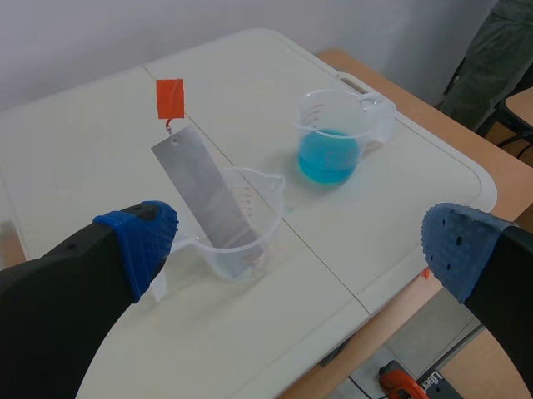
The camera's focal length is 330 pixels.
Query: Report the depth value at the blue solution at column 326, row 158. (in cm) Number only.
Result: 38.3
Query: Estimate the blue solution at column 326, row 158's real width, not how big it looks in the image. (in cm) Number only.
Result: 7.3
